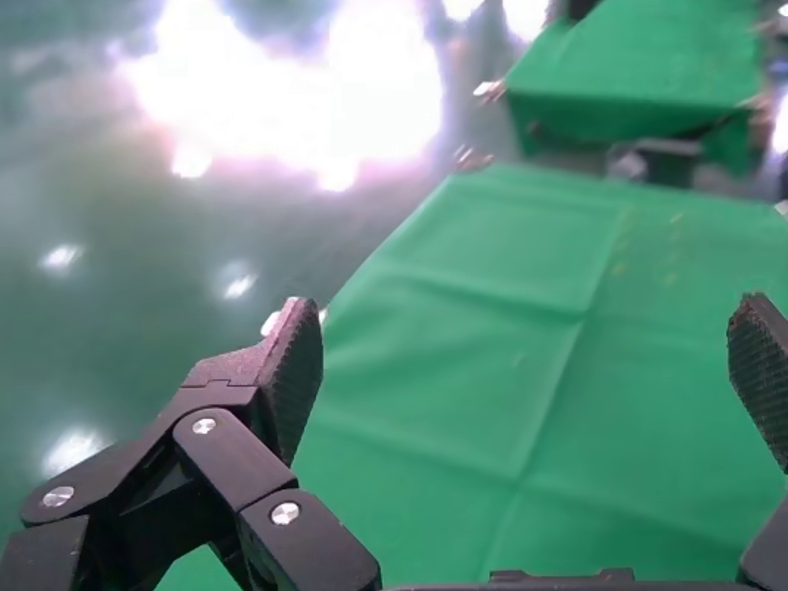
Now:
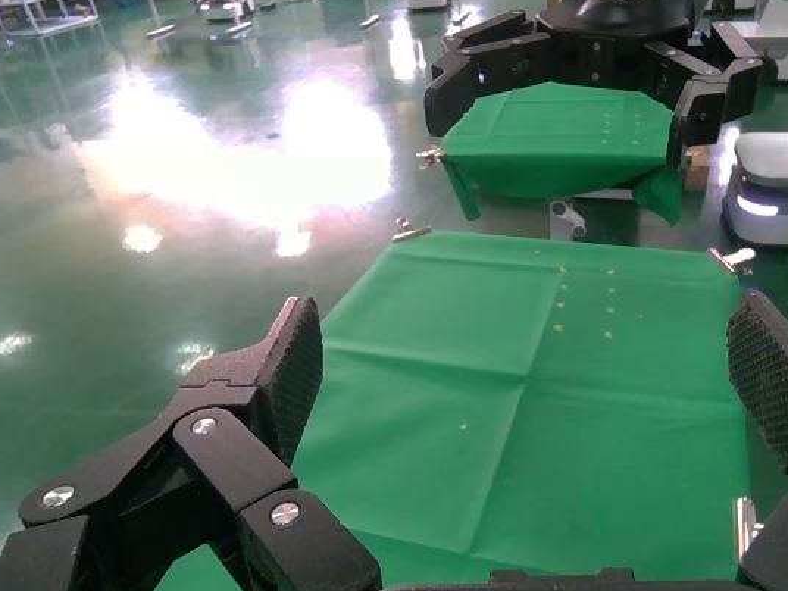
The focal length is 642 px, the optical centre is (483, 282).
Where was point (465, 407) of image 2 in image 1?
[521, 340]
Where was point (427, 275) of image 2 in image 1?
[485, 208]
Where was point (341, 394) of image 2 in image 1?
[398, 316]
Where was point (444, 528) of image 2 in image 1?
[497, 453]
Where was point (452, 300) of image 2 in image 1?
[510, 234]
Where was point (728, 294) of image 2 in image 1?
out of view
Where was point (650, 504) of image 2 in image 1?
[706, 449]
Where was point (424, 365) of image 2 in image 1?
[480, 295]
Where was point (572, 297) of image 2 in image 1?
[633, 240]
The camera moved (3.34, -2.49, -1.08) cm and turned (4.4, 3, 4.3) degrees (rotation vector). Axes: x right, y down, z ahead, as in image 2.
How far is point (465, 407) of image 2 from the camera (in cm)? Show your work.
Same point in image 1: (521, 340)
Lens distortion: small
Corrected for the turn = (521, 340) rotated by (-4.4, -3, -4.3) degrees = (494, 388)
Disparity in x = 494 - 465 = 29 px
Pixels from centre = 494 - 483 = 11 px
Depth = (focal length · move right - pixels from centre · move ahead) / disparity = (642 · 3.34 - 11 · (-1.08)) / 29 = (2144.28 - (-11.88)) / 29 = 2156.16 / 29 = 74.4 cm
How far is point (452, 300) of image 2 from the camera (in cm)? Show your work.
Same point in image 1: (510, 234)
Lens distortion: small
Corrected for the turn = (510, 234) rotated by (-4.4, -3, -4.3) degrees = (475, 283)
Disparity in x = 475 - 452 = 23 px
Pixels from centre = 475 - 483 = -8 px
Depth = (focal length · move right - pixels from centre · move ahead) / disparity = (642 · 3.34 - (-8) · (-1.08)) / 23 = (2144.28 - 8.64) / 23 = 2135.64 / 23 = 92.9 cm
